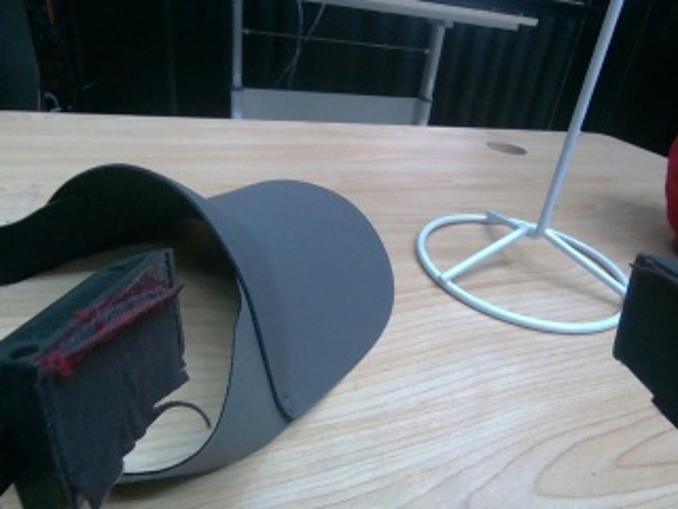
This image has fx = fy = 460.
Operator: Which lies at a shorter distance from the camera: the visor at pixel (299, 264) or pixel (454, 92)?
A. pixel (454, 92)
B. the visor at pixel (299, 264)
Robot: B. the visor at pixel (299, 264)
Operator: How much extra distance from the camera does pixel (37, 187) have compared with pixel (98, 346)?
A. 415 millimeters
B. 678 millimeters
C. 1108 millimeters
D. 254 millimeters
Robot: D. 254 millimeters
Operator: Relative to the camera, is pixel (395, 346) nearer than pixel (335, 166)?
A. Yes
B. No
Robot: A. Yes
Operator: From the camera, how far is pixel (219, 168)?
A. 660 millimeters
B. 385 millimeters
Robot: B. 385 millimeters
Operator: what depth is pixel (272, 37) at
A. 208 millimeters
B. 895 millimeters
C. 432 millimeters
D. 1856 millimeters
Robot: D. 1856 millimeters
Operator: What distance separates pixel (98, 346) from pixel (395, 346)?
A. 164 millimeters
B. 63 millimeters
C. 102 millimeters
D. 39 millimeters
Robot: A. 164 millimeters
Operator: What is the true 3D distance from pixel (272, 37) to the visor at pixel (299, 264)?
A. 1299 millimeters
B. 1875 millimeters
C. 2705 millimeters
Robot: B. 1875 millimeters
